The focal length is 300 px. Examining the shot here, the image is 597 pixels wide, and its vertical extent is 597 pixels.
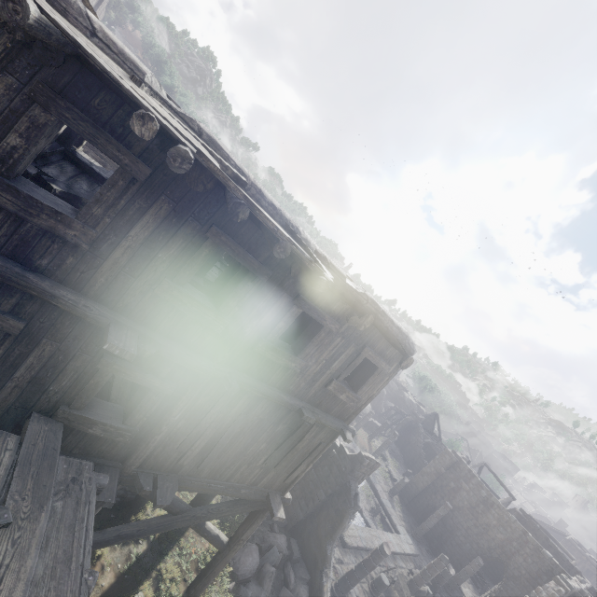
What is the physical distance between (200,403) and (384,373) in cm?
471

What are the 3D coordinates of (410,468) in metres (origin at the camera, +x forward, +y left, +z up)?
(38.56, -14.52, -21.99)

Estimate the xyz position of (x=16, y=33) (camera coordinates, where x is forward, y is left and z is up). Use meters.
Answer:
(3.03, 2.86, 2.69)

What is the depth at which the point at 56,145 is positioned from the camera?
8273 millimetres

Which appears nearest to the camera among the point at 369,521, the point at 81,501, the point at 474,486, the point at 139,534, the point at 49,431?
the point at 81,501

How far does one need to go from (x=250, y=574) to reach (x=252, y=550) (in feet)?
2.15

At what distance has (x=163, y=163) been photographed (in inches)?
155

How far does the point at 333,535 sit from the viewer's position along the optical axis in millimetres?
12406

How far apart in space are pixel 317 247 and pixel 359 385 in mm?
4074

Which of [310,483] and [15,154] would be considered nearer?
[15,154]

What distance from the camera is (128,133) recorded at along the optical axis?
148 inches

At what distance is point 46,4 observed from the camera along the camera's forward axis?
273 centimetres

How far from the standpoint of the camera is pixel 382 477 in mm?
29344

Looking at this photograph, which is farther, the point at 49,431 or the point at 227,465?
the point at 227,465

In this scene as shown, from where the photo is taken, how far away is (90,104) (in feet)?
11.5

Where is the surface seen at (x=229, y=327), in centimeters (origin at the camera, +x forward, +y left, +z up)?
(554, 129, -54)

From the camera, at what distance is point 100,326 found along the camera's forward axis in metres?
4.48

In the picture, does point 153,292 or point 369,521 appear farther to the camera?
point 369,521

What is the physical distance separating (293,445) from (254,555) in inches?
269

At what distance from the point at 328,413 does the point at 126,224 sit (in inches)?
250

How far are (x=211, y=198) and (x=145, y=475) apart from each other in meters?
5.65

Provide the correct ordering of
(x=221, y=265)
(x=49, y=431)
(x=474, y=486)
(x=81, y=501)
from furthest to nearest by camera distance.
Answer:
(x=474, y=486) → (x=221, y=265) → (x=49, y=431) → (x=81, y=501)

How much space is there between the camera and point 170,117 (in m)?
3.45
